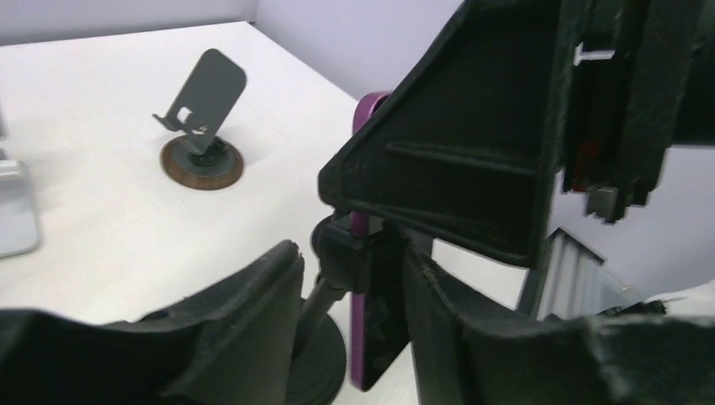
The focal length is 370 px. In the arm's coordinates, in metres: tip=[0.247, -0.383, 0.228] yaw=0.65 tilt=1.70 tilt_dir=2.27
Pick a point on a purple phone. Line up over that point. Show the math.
Purple phone: pixel (379, 324)
Spot straight below the gripper: (350, 247)
Error right in the image ≈ 0.025 m
Error up in the image ≈ -0.014 m
Image right, in the arm's axes = (cos(yaw), sin(yaw)) = (cos(0.65), sin(0.65)) = (0.796, 0.605)
Image up, in the arm's axes = (-sin(yaw), cos(yaw)) = (-0.605, 0.796)
Move = error right × image right + error up × image up = 0.025 × (0.796, 0.605) + (-0.014) × (-0.605, 0.796) = (0.028, 0.004) m
Goal = tip + move = (0.247, -0.383) + (0.028, 0.004) = (0.275, -0.379) m
Distance to move = √(0.028² + 0.004²) = 0.028 m
Already lined up (within 0.02 m)? 0.028 ≥ 0.02, so no
